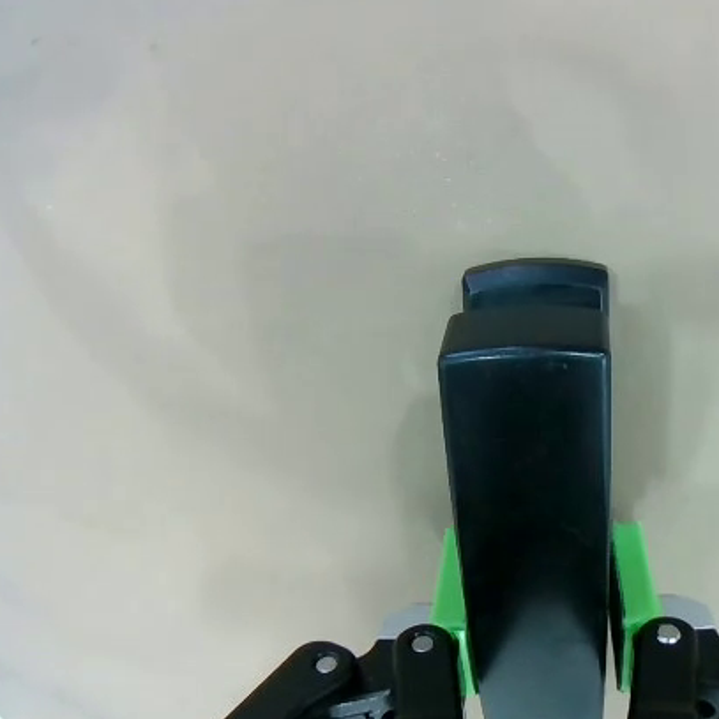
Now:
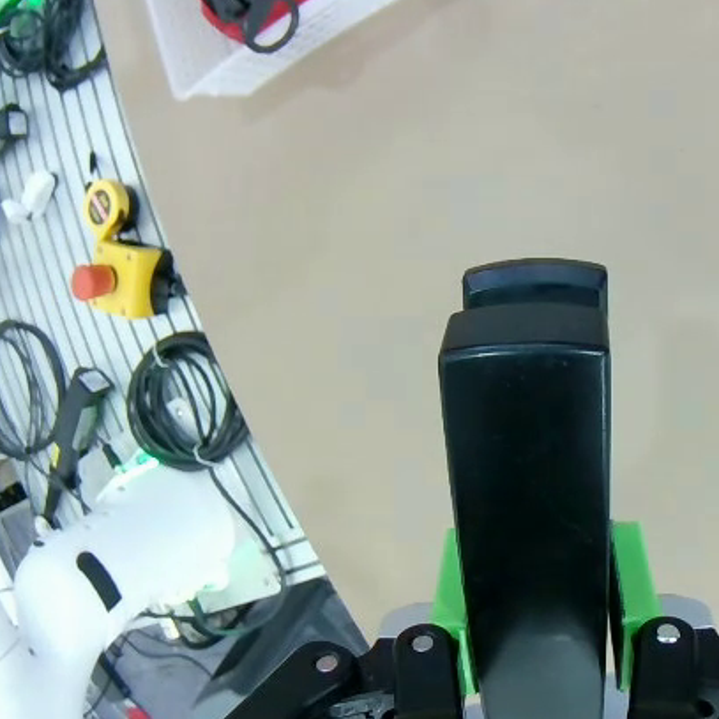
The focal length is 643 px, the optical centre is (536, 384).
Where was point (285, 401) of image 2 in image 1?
out of view
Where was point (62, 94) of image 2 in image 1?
out of view
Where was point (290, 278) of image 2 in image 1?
out of view
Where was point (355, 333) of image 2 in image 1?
out of view
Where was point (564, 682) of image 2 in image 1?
moved
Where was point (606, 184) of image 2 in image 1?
[58, 166]
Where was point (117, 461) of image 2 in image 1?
out of view
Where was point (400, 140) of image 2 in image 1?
out of view
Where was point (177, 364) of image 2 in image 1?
out of view
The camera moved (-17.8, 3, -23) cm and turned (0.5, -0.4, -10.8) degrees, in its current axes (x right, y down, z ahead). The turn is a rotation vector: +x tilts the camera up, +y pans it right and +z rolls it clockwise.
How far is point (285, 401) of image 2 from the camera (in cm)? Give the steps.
Same point in image 1: out of view, so can't triangulate
Estimated depth ≈ 46.1 cm
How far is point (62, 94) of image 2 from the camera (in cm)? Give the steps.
Same point in image 1: out of view, so can't triangulate
Estimated depth ≈ 58.3 cm
